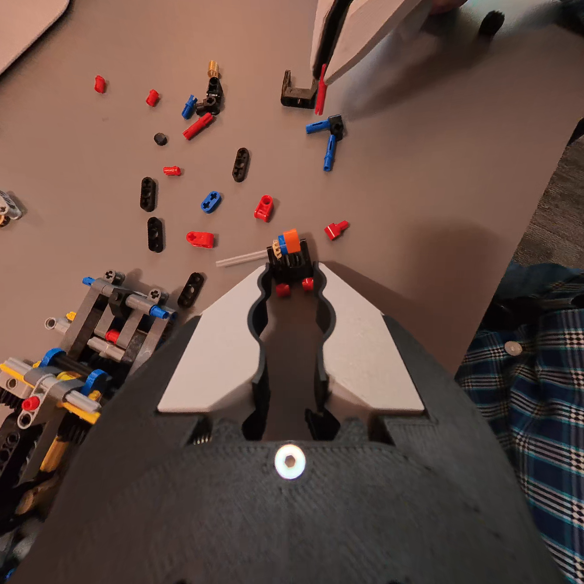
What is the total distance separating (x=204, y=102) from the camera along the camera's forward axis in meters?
0.17

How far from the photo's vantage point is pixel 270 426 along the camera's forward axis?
0.458 feet

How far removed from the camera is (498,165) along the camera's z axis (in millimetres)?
161

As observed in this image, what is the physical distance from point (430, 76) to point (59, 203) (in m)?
0.27

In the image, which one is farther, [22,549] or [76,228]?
[76,228]

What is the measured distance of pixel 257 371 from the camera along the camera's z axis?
72 millimetres

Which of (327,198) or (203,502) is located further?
(327,198)

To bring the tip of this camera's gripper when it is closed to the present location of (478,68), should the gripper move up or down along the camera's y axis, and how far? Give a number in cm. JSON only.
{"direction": "up", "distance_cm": 14.3}

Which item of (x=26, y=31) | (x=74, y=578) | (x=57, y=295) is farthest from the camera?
(x=26, y=31)

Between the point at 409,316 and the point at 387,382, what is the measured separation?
0.296 ft

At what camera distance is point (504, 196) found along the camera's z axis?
157mm

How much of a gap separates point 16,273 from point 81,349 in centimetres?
7.7

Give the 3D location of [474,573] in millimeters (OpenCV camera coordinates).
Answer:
(27, 42, 37)

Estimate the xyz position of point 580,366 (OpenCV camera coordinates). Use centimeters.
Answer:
(15.0, 3.9, 12.7)

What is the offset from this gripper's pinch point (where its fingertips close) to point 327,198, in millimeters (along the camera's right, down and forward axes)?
(23, -46, 10)

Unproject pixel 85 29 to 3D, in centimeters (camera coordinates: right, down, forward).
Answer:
(-16.1, -20.5, 19.1)

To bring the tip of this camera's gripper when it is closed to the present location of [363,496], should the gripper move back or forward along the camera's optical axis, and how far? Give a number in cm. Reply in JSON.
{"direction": "back", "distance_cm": 10.7}

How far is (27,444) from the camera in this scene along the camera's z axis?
11.4 centimetres

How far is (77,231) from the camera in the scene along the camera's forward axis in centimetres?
16.4

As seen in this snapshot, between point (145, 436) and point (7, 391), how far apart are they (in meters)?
0.14

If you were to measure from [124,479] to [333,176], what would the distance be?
0.17 meters

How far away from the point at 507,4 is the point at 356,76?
0.13 meters

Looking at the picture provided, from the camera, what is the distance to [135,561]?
0.124 feet

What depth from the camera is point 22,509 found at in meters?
0.12

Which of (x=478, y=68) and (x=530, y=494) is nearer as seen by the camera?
(x=530, y=494)

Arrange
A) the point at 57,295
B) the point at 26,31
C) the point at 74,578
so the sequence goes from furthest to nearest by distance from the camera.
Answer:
the point at 26,31 > the point at 57,295 > the point at 74,578

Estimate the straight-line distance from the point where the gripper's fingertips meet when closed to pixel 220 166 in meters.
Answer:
0.09
